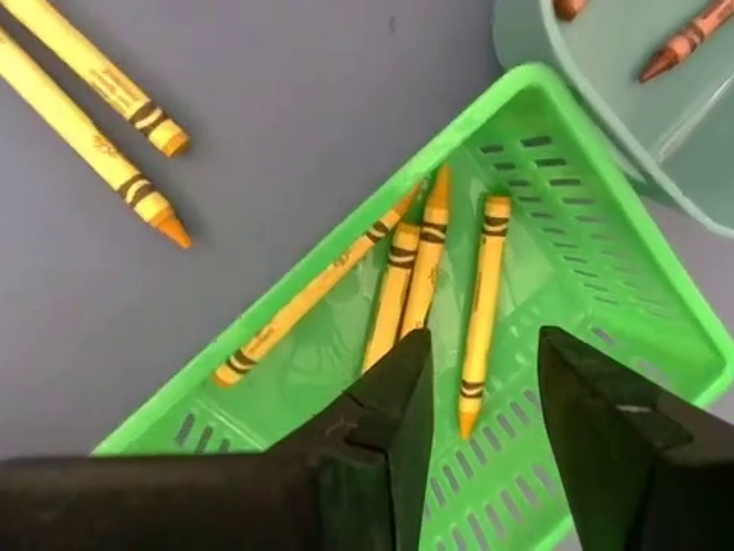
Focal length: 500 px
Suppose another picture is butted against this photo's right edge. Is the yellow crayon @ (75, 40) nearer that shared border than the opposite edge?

no

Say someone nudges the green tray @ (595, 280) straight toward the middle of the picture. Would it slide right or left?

left

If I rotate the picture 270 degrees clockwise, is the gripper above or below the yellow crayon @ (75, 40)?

above

